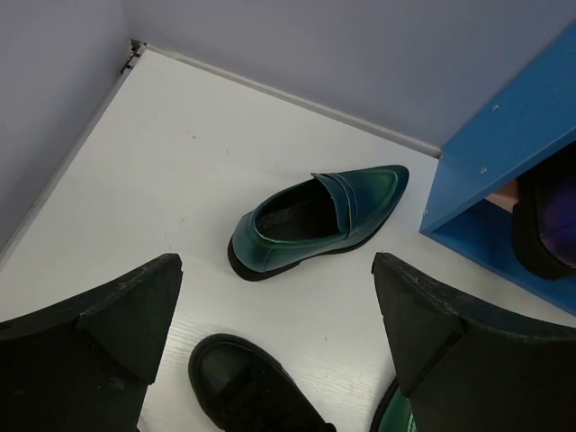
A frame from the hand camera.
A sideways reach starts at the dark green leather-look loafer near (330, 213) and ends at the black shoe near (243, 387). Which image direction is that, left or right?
left
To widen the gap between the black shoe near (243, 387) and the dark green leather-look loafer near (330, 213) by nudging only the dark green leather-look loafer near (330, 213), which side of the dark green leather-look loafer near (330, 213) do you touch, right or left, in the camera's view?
left
